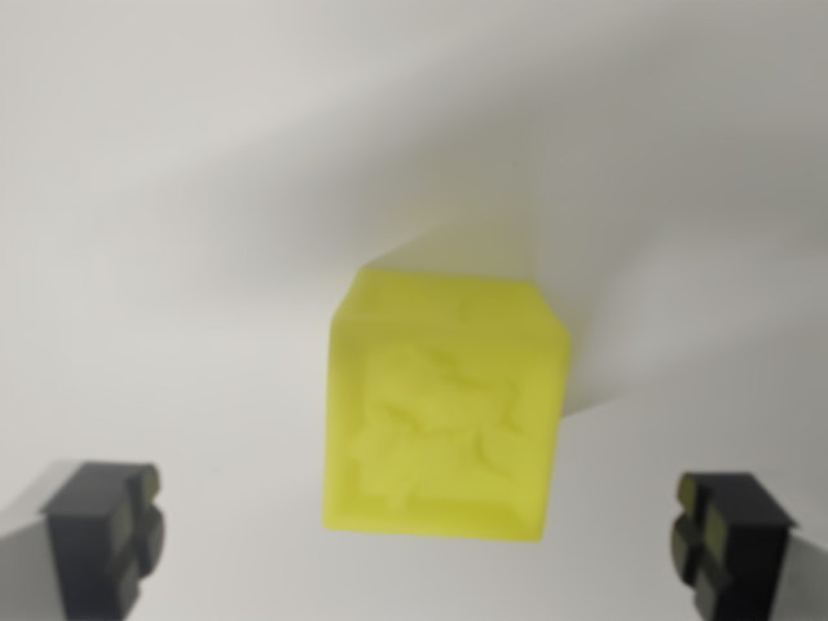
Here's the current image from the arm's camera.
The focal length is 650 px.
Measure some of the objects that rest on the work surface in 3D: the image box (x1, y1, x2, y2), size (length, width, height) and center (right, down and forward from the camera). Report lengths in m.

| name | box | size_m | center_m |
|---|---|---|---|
| yellow cube | [325, 269, 569, 541] | [0.055, 0.053, 0.053] | [0.007, 0.022, 0.177] |

